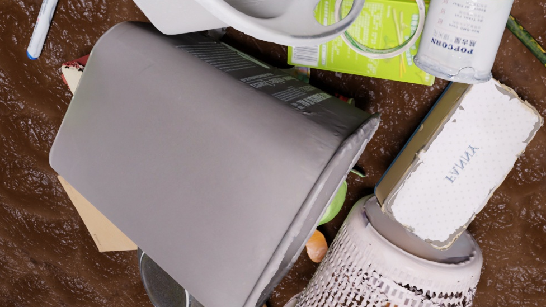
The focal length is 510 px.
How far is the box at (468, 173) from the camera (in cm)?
51.1
